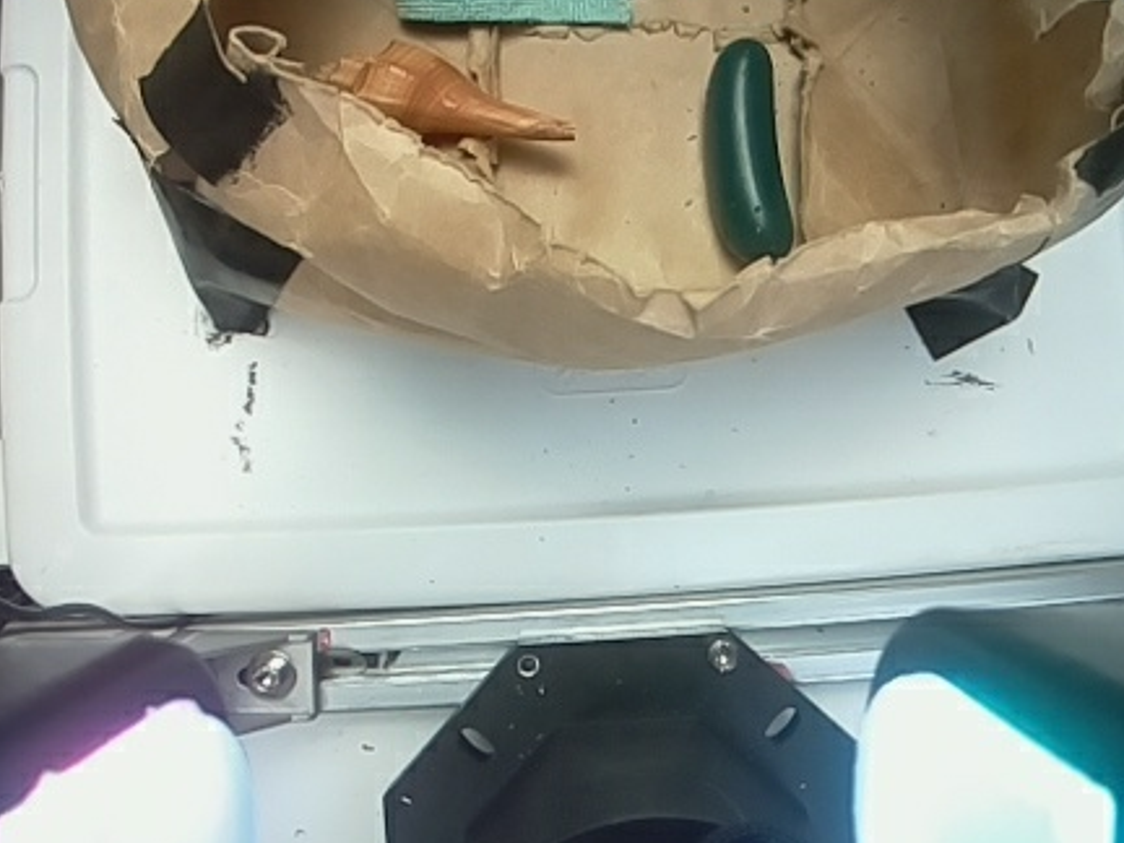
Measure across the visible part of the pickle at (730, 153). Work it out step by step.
True size ≈ 2.3 cm
Opposite edges: (704, 157), (777, 147)
Size in the image = √((777 − 704)² + (157 − 147)²) = 74 px
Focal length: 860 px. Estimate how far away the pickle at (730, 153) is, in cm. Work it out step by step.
Depth = focal length × true size ÷ size in the image = 860 × 2.3 ÷ 74 = 26.7 cm
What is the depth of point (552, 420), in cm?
28.0
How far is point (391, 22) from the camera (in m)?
0.288
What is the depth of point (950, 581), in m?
0.274
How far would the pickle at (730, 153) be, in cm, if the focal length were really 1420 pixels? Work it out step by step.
Depth = focal length × true size ÷ size in the image = 1420 × 2.3 ÷ 74 = 44.1 cm
